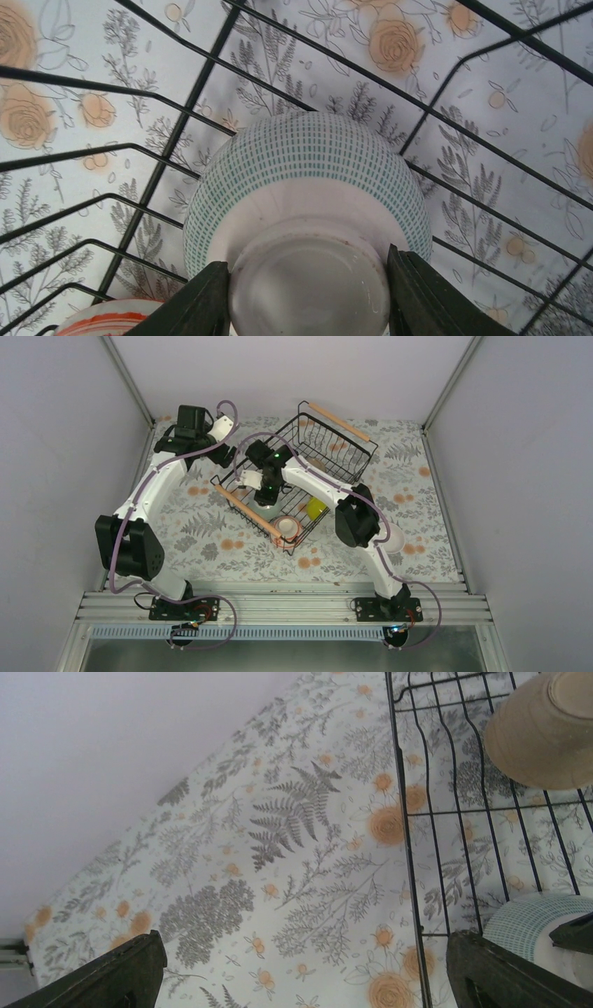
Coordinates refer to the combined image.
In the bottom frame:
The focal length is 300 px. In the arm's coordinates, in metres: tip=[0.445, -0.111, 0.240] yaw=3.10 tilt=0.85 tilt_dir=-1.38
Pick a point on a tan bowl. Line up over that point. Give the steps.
Tan bowl: at (549, 735)
Where the gripper would land: (365, 956)
Gap right in the picture ~ 0.173 m
Gap up in the picture ~ 0.168 m
Picture right, in the arm's axes = (cos(yaw), sin(yaw)) = (cos(3.10), sin(3.10)) = (-0.999, 0.042)
Picture up, in the arm's axes = (-sin(yaw), cos(yaw)) = (-0.042, -0.999)
Move = gap right * picture right + gap up * picture up = 0.173 * (-0.999, 0.042) + 0.168 * (-0.042, -0.999) = (-0.180, -0.161) m
New position = tip + move = (0.445, -0.111) + (-0.180, -0.161) = (0.265, -0.272) m
Distance to move = sqrt((-0.180)**2 + (-0.161)**2) = 0.241 m
Lined up to begin with (within 0.02 m)? 0.241 >= 0.02, so no
